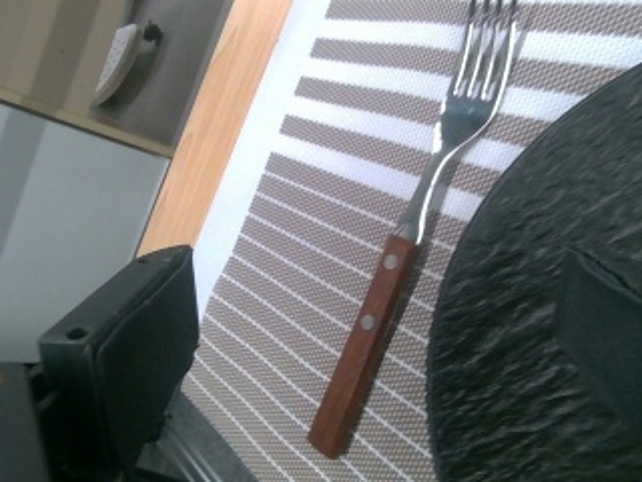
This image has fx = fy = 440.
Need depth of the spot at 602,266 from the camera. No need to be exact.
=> 0.08 m.
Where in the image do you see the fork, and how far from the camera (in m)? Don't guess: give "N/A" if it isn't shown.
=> 428,205, 0.18 m
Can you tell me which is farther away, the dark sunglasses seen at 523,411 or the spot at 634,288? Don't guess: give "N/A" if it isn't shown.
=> N/A
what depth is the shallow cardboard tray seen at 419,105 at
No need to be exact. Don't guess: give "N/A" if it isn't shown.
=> N/A
